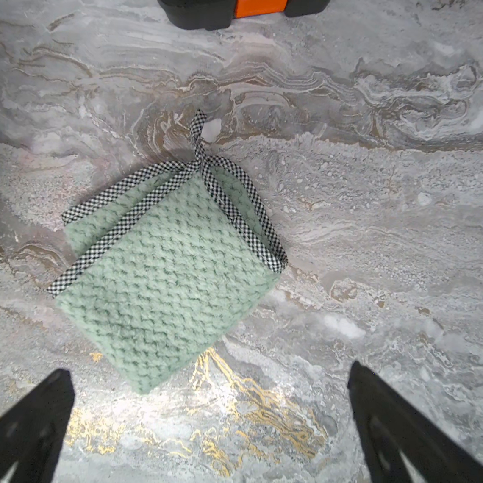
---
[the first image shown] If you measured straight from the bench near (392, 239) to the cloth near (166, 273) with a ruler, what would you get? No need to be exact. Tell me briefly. The distance of the bench near (392, 239) from the cloth near (166, 273) is about 18cm.
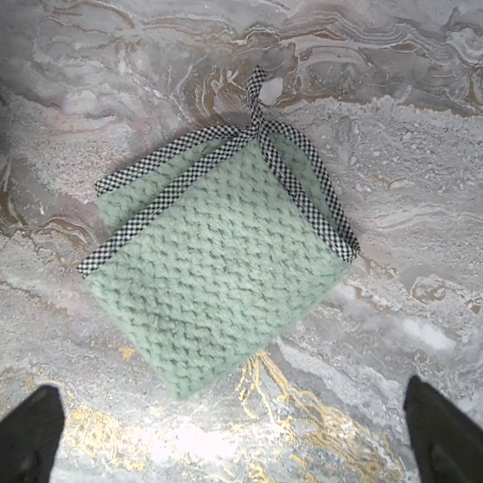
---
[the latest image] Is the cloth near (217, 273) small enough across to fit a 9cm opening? No
